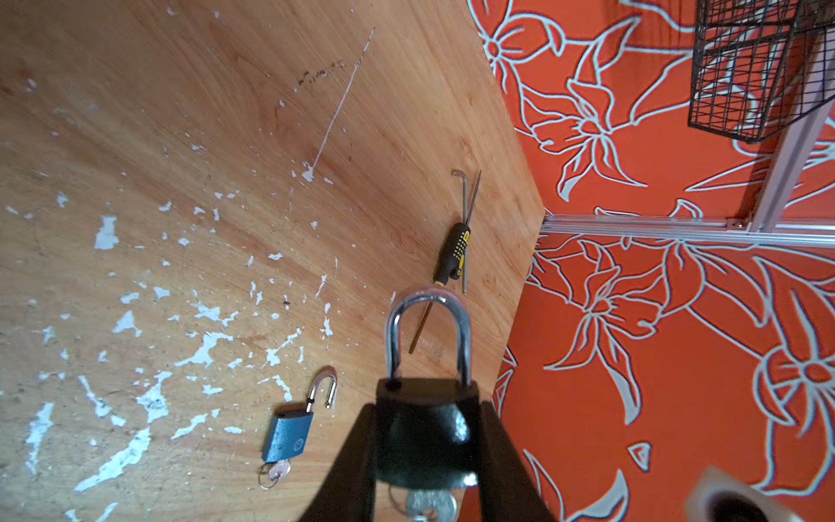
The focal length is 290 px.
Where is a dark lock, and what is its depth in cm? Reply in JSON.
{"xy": [427, 410], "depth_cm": 8.5}
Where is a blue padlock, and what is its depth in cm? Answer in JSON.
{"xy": [288, 430], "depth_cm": 26.6}
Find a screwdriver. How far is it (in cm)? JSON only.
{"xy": [450, 259], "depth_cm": 42.6}
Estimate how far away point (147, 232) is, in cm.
19.5
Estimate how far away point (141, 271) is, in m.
0.19
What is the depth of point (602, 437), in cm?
55.2
